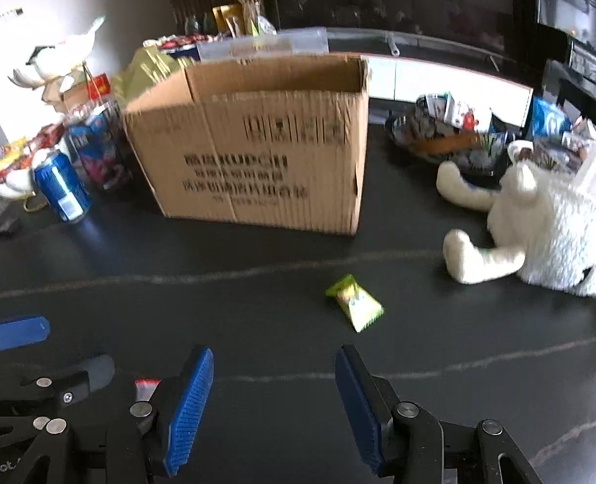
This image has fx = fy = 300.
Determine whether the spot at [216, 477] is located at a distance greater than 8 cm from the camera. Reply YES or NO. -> YES
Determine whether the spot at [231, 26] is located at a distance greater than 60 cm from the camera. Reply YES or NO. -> YES
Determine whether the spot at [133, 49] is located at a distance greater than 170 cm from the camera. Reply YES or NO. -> YES
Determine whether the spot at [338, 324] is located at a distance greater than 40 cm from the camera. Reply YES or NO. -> NO
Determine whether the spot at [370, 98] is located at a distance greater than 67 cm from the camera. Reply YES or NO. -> YES
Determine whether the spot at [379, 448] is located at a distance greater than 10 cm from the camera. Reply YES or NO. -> NO
